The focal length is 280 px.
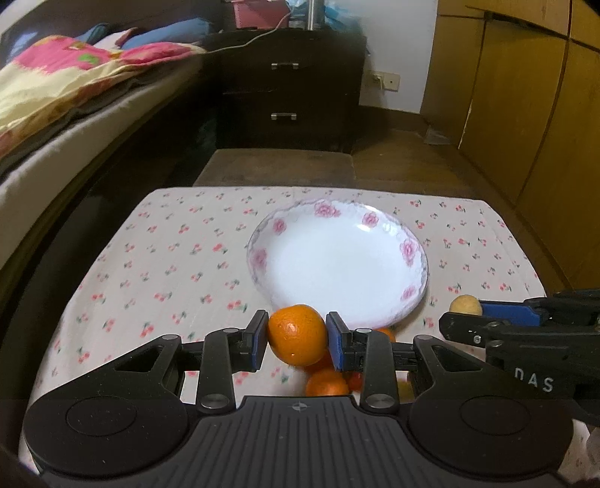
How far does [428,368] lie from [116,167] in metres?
0.504

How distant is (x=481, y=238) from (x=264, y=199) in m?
0.323

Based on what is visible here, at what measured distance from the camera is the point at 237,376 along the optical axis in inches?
8.52

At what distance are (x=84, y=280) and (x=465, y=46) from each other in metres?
1.376

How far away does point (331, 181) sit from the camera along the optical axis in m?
0.455

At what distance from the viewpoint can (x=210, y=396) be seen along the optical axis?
0.206 ft

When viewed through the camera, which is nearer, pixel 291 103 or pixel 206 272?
pixel 206 272

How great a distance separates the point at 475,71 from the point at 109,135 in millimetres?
1191

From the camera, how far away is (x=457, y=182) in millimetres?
1012

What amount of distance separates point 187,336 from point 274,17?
46.87 inches

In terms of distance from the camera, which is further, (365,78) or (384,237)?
(365,78)

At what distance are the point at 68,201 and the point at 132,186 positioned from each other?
0.176m

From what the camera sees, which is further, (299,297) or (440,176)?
(440,176)

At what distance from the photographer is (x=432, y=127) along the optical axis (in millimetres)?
1189

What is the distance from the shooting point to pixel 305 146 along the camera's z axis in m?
1.052

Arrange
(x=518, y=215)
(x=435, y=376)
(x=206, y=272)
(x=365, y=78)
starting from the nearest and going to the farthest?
(x=435, y=376)
(x=206, y=272)
(x=518, y=215)
(x=365, y=78)

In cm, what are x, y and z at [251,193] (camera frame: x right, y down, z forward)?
(-7.0, -8.9, 40.4)

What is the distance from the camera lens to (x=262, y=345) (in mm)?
120

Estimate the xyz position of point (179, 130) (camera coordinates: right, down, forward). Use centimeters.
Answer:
(-32.8, -33.8, 67.1)

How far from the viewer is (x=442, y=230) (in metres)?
0.359

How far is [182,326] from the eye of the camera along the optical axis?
245 millimetres

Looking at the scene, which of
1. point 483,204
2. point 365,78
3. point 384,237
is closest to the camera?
point 384,237

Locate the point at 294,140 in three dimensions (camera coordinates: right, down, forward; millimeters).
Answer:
(-20, -439, 1032)
